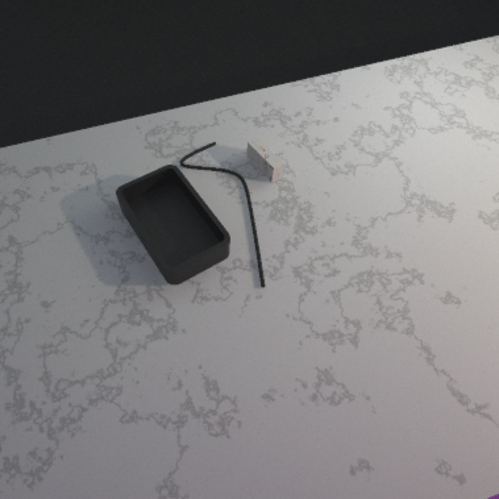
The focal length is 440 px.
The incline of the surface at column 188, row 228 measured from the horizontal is 0 deg.
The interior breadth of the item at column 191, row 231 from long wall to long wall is 10.1 cm.
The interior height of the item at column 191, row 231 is 3.5 cm.
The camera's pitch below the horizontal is 57 deg.
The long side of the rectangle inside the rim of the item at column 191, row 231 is 17.8 cm.
